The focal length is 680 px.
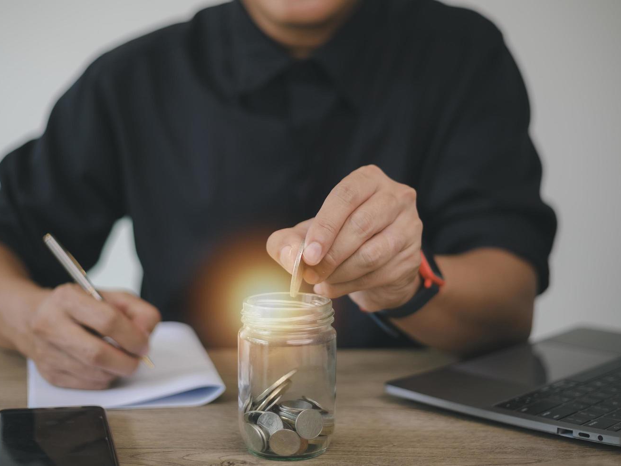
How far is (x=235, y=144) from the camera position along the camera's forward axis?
129cm

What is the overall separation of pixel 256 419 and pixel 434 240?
2.33 feet

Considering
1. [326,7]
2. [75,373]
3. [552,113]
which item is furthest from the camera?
[552,113]

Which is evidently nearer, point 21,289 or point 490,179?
point 21,289

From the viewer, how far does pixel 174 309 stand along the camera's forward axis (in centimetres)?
137

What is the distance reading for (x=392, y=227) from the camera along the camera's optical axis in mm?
727

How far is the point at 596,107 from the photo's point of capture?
2.67 metres

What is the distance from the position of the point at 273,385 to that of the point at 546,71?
2370mm

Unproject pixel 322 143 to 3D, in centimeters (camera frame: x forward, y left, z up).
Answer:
(130, -2, 17)

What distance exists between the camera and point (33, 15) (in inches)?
95.0

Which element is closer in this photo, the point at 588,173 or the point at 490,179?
the point at 490,179

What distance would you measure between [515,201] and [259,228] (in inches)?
18.6

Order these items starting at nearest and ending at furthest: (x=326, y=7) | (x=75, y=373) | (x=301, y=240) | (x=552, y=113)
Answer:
(x=301, y=240) → (x=75, y=373) → (x=326, y=7) → (x=552, y=113)

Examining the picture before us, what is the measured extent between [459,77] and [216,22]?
497 mm

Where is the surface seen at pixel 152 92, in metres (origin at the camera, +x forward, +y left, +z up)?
(1.32, 0.31, 0.27)

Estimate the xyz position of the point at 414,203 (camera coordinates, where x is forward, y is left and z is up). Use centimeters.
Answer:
(76, -12, 3)

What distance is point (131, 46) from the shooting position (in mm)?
1354

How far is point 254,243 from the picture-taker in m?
1.31

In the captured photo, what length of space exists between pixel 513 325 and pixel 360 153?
428 millimetres

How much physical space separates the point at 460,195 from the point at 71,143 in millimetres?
749

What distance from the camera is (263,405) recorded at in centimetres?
63

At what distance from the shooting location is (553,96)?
8.76 feet

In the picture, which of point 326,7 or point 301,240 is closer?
point 301,240
